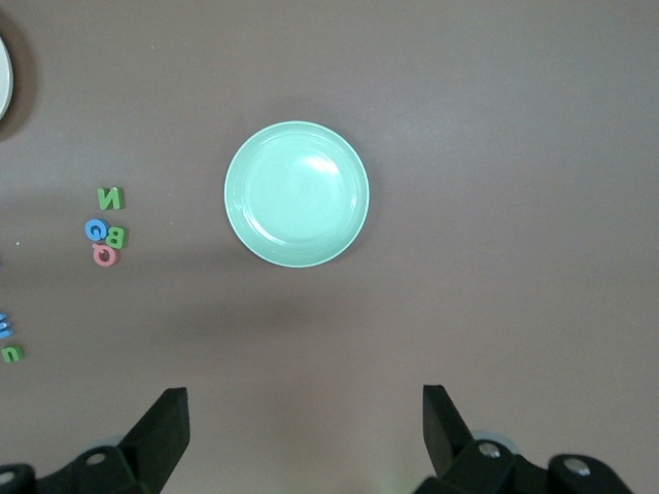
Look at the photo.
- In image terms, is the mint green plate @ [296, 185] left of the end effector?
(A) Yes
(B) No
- A
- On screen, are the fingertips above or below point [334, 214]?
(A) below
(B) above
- A
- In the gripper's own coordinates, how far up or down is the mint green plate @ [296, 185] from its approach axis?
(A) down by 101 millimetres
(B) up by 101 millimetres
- B
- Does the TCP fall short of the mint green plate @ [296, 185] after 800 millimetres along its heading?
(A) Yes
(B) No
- B
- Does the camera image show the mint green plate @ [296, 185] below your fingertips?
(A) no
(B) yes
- A
